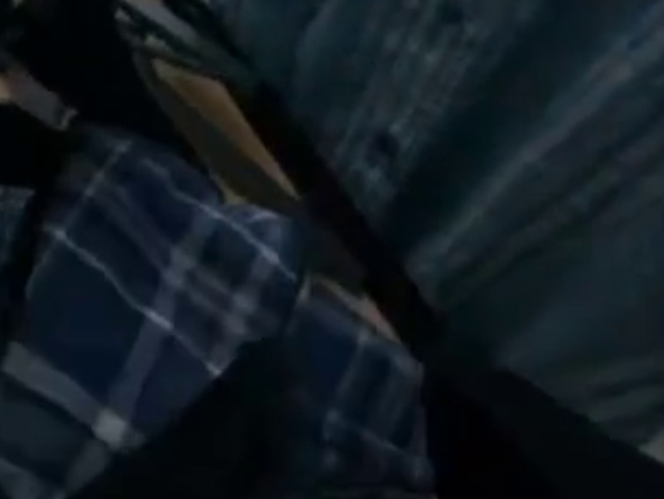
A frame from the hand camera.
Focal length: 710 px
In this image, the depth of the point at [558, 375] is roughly 38.4 cm.
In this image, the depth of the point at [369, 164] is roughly 45.8 cm.
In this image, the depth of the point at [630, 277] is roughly 34.0 cm.
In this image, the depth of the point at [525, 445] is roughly 7.1 cm.
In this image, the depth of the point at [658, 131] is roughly 31.4 cm.
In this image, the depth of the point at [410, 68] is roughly 40.8 cm.
